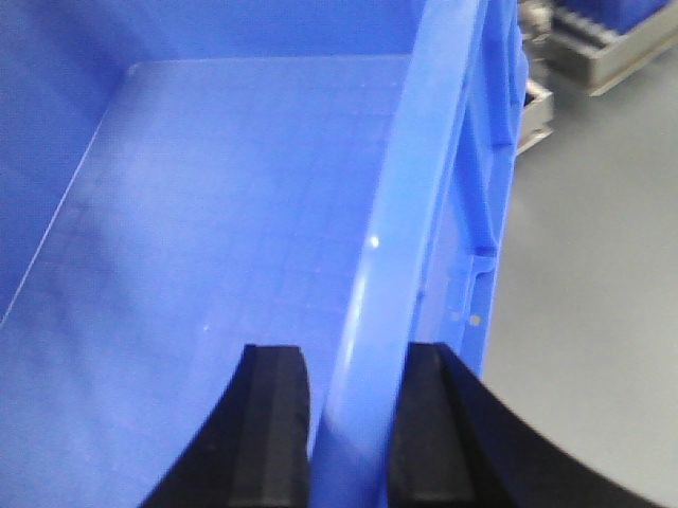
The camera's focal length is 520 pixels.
Operator: For this image, determine the depth of the point at [249, 430]. Reply in plain English.
Robot: 86 mm or so.
Operator: Camera-to-point at [420, 289] range? Reply in plain English.
Robot: 117 mm or so.
Operator: Camera-wise, the point at [206, 123] or the point at [318, 265], which is closer? Reply in plain English.
Robot: The point at [318, 265] is closer.
